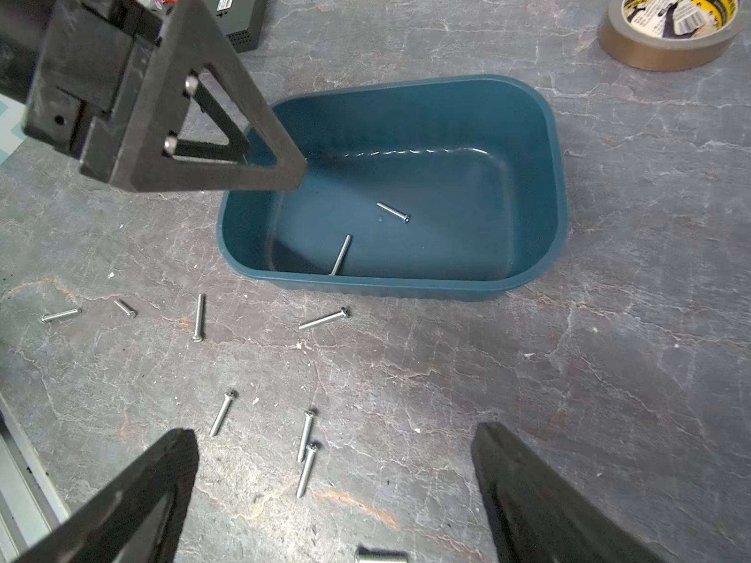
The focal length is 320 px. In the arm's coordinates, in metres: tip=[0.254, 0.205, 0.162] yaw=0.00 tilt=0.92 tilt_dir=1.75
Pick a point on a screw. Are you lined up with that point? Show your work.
Screw: at (230, 393)
Going straight down, the gripper lands at: (383, 439)
Gap right in the image ≈ -0.126 m
Gap up in the image ≈ 0.030 m
Image right, in the arm's axes = (cos(yaw), sin(yaw)) = (cos(0.00), sin(0.00)) = (1.000, 0.000)
Image up, in the arm's axes = (-sin(yaw), cos(yaw)) = (0.000, 1.000)
Move = gap right × image right + gap up × image up = -0.126 × (1.000, 0.000) + 0.030 × (0.000, 1.000) = (-0.126, 0.030) m
Goal = tip + move = (0.254, 0.205) + (-0.126, 0.030) = (0.128, 0.235) m
Length of the move = √((-0.126)² + 0.030²) = 0.130 m
Lined up (within 0.02 m)? 0.130 ≥ 0.02, so no
